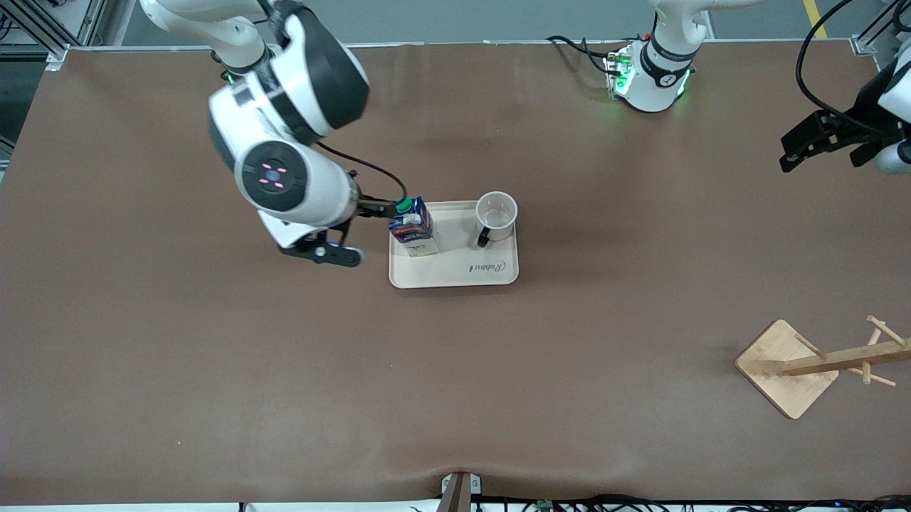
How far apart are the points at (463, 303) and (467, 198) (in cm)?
27.1
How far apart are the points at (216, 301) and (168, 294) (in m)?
0.117
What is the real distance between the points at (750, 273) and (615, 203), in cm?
34.6
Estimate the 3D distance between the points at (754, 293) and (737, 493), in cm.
43.3
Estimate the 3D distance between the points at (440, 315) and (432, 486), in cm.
35.5
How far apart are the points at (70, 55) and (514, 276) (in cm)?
142.2
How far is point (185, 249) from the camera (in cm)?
115.6
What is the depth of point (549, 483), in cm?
94.0
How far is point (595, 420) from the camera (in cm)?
99.5
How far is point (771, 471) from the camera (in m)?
0.952
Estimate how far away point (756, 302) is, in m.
1.079
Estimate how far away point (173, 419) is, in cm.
101.0
